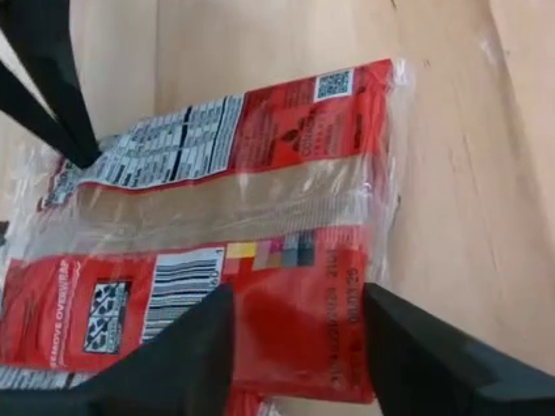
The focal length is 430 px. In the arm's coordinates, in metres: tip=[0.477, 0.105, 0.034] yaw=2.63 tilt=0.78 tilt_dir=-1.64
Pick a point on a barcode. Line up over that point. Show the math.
Barcode: at (187, 271)
Where the gripper would land: (309, 303)
Error right in the picture ≈ -0.043 m
Error up in the picture ≈ 0.013 m
Picture right, in the arm's axes = (cos(yaw), sin(yaw)) = (cos(2.63), sin(2.63)) = (-0.872, 0.490)
Picture up, in the arm's axes = (-sin(yaw), cos(yaw)) = (-0.490, -0.872)
Move = error right × picture right + error up × picture up = -0.043 × (-0.872, 0.490) + 0.013 × (-0.490, -0.872) = (0.031, -0.032) m
New position = tip + move = (0.477, 0.105) + (0.031, -0.032) = (0.508, 0.073) m
Length of the move = √(0.031² + (-0.032)²) = 0.045 m
Lined up already (within 0.02 m)? 0.045 ≥ 0.02, so no
